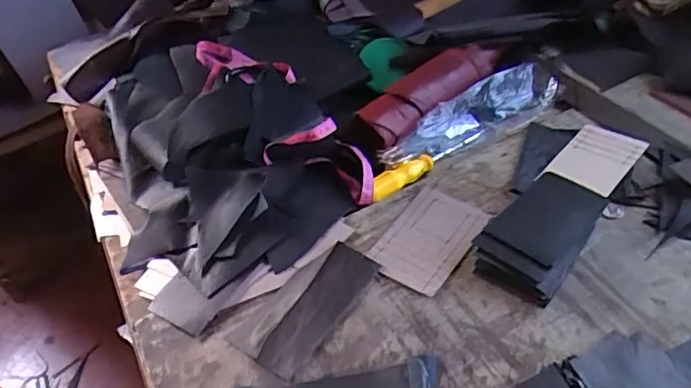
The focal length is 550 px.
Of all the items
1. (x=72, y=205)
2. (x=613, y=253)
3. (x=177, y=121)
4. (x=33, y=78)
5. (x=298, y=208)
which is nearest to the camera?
(x=613, y=253)

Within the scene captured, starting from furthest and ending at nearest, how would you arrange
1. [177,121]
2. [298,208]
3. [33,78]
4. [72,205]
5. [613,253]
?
[72,205], [33,78], [177,121], [298,208], [613,253]

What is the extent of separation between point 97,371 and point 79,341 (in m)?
0.101

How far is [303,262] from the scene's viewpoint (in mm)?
612

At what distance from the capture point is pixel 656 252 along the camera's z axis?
57.7cm

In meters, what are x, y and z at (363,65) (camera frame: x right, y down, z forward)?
(0.026, -0.194, 0.829)

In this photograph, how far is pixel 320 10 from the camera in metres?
1.030

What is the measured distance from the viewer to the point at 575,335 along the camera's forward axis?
52.3cm

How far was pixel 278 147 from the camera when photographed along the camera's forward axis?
696 mm

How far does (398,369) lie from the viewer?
0.498 m

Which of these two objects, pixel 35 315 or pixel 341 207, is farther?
pixel 35 315

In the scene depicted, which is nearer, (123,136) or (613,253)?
(613,253)

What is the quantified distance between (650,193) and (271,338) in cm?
45.4

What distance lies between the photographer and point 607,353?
49.1cm

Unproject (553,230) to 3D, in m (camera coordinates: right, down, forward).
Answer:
(0.218, 0.039, 0.579)

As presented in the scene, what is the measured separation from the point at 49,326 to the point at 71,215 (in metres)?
0.315

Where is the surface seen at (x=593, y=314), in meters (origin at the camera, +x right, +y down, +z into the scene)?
(0.240, 0.117, 0.533)

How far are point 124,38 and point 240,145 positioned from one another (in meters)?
0.376

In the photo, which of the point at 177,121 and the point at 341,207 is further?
the point at 177,121

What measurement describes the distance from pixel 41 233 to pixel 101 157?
38.51 inches

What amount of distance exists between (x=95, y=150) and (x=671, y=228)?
0.755 m

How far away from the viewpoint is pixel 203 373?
528mm

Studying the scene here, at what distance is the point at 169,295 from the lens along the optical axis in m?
0.598
